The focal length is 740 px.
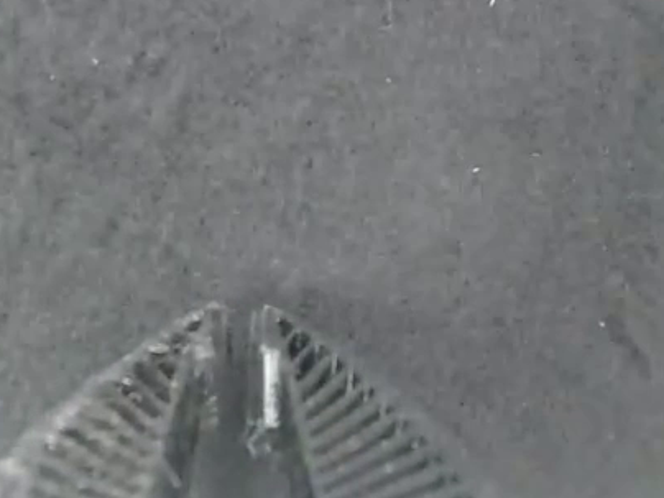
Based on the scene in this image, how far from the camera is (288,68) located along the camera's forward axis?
14.2 cm

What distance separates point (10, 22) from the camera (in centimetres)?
13.1

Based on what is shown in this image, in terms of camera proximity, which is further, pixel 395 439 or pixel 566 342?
pixel 566 342

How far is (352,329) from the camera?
142mm

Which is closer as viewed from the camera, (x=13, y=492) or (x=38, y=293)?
(x=13, y=492)

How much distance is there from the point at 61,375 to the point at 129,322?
0.015 meters

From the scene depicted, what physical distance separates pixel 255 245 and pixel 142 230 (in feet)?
0.069

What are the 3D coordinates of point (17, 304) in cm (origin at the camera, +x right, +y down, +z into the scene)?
(-5.6, 1.0, 13.0)

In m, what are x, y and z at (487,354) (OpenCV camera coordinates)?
(0.031, 0.021, 0.148)

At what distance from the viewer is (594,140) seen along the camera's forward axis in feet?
0.514

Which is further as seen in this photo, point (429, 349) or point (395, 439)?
point (429, 349)

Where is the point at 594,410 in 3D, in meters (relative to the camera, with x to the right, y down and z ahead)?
(0.053, 0.032, 0.152)

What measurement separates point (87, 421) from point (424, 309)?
69mm

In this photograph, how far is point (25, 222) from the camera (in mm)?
131

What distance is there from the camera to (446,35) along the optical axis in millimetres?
150

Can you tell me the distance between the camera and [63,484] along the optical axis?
9.2 cm

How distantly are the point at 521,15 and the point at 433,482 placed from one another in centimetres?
10.0

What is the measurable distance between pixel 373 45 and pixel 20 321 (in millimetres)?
85

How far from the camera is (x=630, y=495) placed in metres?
0.153

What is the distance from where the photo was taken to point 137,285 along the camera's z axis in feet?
0.442

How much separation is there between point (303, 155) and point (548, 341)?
0.061 meters
